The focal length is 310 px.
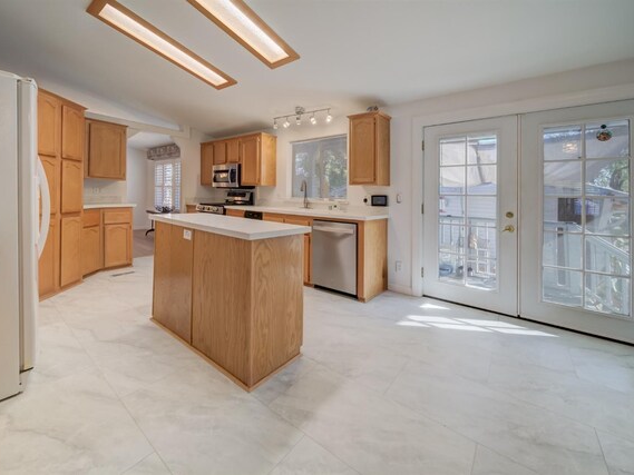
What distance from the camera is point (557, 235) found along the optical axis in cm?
276

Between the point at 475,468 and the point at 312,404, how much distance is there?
765 millimetres

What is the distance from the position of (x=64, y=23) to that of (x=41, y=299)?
2829mm

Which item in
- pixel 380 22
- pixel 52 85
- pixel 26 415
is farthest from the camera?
pixel 52 85

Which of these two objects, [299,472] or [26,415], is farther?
[26,415]

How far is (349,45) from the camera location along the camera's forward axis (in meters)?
2.76

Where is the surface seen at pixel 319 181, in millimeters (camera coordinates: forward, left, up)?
(4626, -31, 820)

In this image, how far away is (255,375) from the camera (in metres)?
1.81

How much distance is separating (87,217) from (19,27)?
84.2 inches

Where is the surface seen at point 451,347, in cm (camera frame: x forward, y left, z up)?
(236, -101, -82)

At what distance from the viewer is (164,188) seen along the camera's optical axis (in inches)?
351

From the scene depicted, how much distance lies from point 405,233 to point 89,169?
4395mm

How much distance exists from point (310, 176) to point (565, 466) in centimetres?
408

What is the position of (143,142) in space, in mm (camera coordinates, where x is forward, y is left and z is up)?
(8169, 4558, 2480)

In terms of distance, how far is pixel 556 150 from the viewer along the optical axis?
2.72 m

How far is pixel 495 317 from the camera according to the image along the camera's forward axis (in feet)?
9.84

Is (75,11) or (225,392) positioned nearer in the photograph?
(225,392)

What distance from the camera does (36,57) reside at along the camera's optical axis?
3845 mm

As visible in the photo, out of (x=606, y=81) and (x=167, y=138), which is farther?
(x=167, y=138)

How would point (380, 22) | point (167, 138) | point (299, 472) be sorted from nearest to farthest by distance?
point (299, 472) → point (380, 22) → point (167, 138)

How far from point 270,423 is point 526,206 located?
2.80 meters

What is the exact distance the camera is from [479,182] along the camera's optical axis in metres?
3.14

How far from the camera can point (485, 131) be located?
10.1 ft
